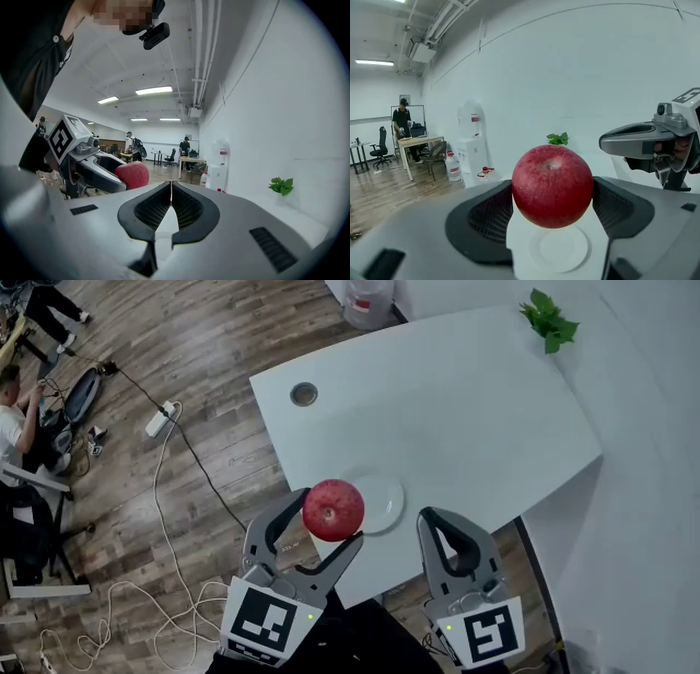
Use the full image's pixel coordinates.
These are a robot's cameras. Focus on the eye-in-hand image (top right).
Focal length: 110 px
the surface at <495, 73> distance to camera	128.5 centimetres.
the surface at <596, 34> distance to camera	58.4 centimetres.
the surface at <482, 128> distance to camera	157.4 centimetres.
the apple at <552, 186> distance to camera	6.7 centimetres.
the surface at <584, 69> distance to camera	73.1 centimetres.
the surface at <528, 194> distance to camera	7.2 centimetres.
